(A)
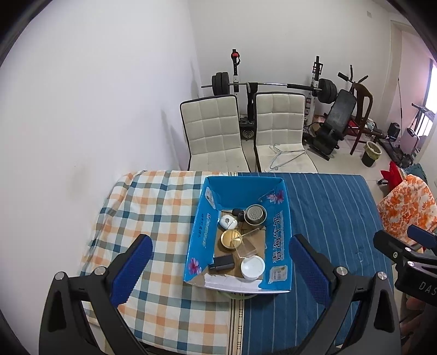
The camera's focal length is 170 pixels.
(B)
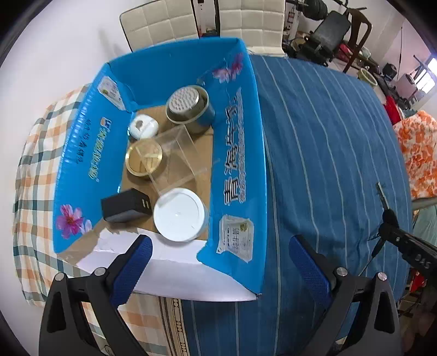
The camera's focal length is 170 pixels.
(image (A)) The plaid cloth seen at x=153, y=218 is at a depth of 0.59 metres.
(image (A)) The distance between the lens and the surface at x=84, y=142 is 0.46 metres.
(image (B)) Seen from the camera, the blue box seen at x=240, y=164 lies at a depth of 0.18 metres.
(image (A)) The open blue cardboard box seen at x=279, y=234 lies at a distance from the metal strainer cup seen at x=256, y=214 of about 0.09 metres.
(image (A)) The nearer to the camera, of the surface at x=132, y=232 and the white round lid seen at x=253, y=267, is the white round lid seen at x=253, y=267.
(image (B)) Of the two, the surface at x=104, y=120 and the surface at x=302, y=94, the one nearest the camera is the surface at x=104, y=120.
